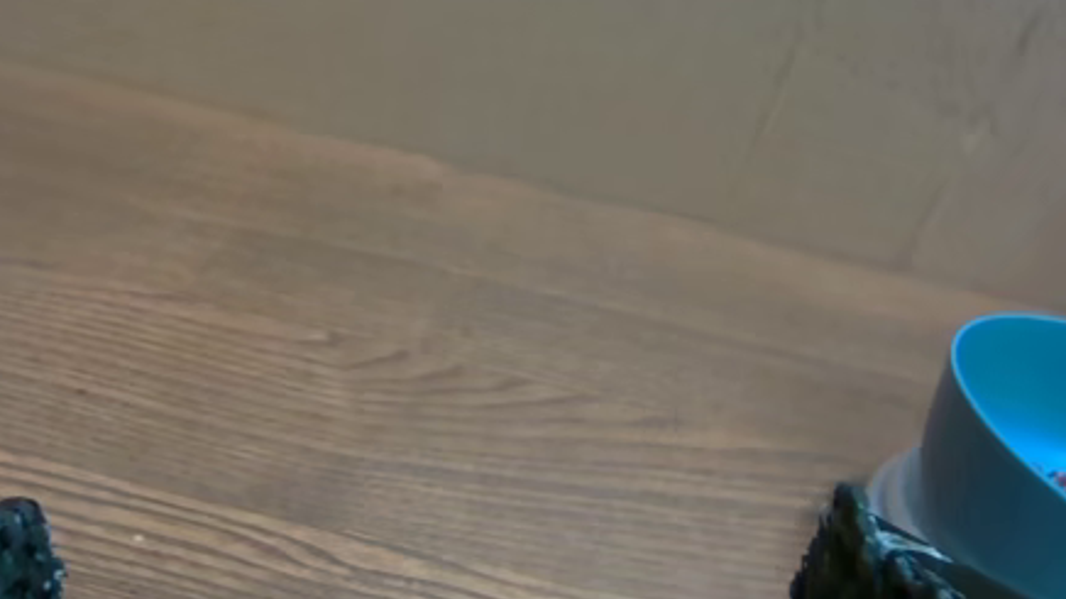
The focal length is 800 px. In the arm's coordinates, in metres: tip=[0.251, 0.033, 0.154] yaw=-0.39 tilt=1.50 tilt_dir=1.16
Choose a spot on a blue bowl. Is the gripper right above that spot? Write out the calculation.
Blue bowl: pixel (1064, 397)
Where the gripper would land: below the picture
Error right in the picture ≈ 0.305 m
Error up in the picture ≈ 0.210 m
Picture right, in the arm's axes = (cos(yaw), sin(yaw)) = (cos(-0.39), sin(-0.39)) = (0.925, -0.380)
Picture up, in the arm's axes = (-sin(yaw), cos(yaw)) = (0.380, 0.925)
Move = error right * picture right + error up * picture up = 0.305 * (0.925, -0.380) + 0.210 * (0.380, 0.925) = (0.362, 0.078) m
Target = tip + move = (0.251, 0.033) + (0.362, 0.078) = (0.613, 0.111) m
Length of the move = sqrt(0.362^2 + 0.078^2) = 0.370 m
Lined up (within 0.02 m)? 0.370 >= 0.02, so no
